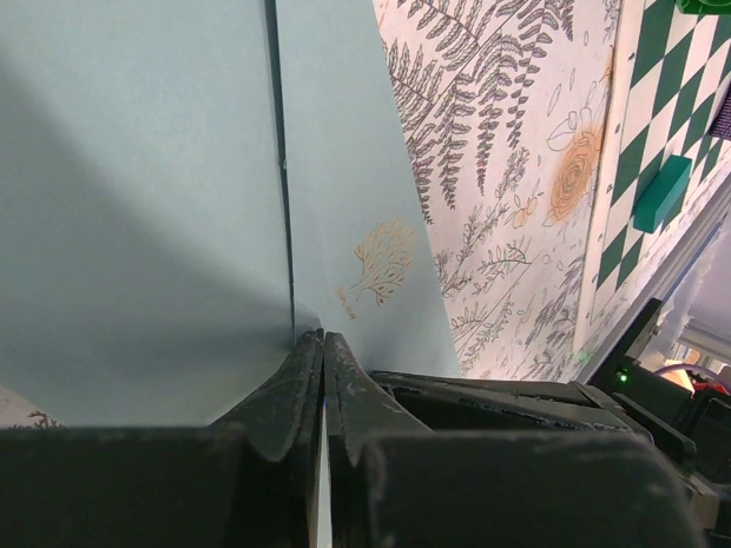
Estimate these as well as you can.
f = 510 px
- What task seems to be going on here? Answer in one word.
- Grasping
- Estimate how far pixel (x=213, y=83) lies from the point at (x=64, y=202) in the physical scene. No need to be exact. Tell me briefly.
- Around 4 cm.
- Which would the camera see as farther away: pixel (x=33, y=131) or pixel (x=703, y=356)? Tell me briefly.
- Pixel (x=703, y=356), by depth.
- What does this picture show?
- It shows a black gripper at a pale blue-green, flat item with a gold tree design, on a surface with a botanical print beside a green and white checkered board.
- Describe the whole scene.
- Black gripper fingers reach over a pale blue-green, flat item with a small gold tree design, which lies on a surface printed with ferns and flowers. To the right are a green and white checkered board with a green block on it, and part of some black equipment with a small green light. The far right edge shows a bright background.
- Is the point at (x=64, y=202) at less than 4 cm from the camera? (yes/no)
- no
